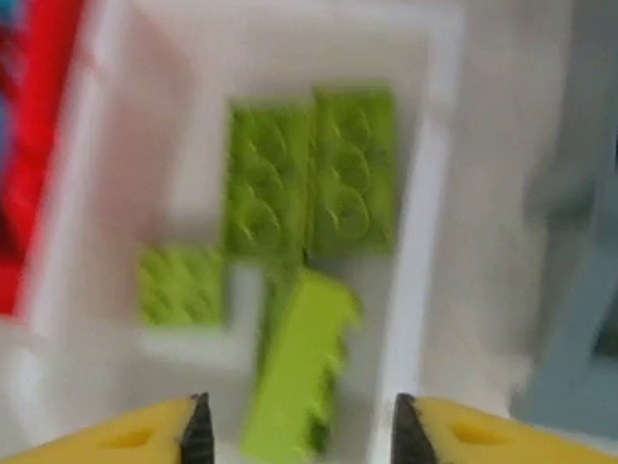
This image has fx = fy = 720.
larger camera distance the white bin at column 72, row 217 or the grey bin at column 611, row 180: the white bin
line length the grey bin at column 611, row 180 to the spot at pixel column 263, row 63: 15.0 centimeters
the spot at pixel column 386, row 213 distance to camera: 26.3 centimeters
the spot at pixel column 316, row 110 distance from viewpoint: 27.7 centimeters
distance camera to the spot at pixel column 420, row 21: 21.7 centimeters
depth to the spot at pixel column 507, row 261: 28.2 centimeters
